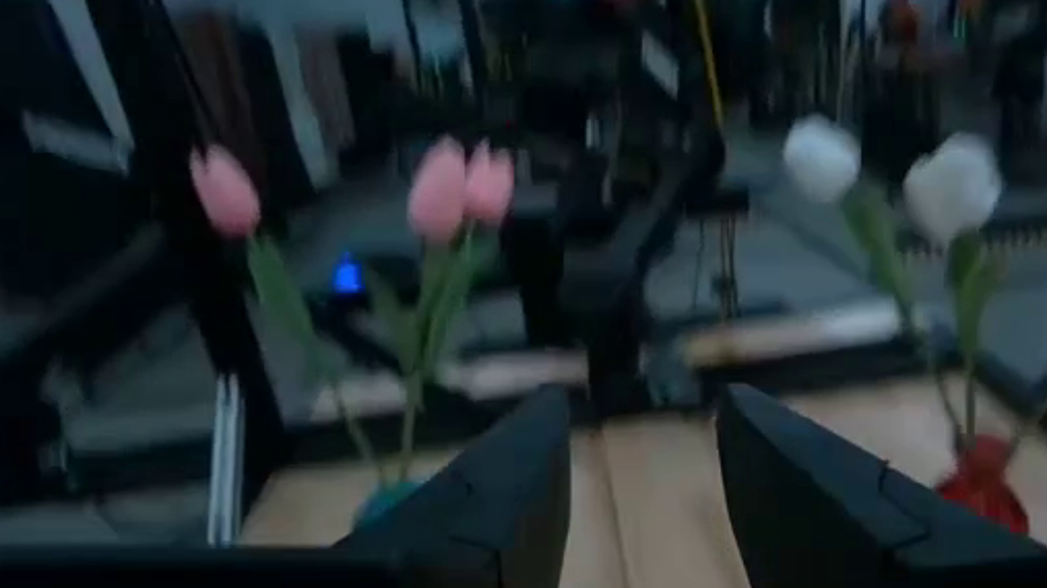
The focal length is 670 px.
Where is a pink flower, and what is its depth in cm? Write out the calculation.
Location: (224, 188)
Edges: (207, 153), (248, 236)
Apparent span = sqrt((248 - 207)**2 + (236 - 153)**2) = 93 px
Actual span ~ 5.9 cm
Distance from the camera = focal length * actual span / apparent span = 670 * 5.9 / 93 = 42.5 cm
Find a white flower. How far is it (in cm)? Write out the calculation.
Location: (955, 180)
Edges: (935, 153), (975, 228)
Apparent span = sqrt((975 - 935)**2 + (228 - 153)**2) = 85 px
Actual span ~ 3.9 cm
Distance from the camera = focal length * actual span / apparent span = 670 * 3.9 / 85 = 30.7 cm
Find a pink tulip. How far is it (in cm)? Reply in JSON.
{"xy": [436, 209], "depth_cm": 37.5}
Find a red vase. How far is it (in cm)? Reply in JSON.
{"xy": [977, 487], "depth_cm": 41.1}
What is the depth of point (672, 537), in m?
0.520
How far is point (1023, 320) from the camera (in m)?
2.549
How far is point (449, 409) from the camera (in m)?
0.692
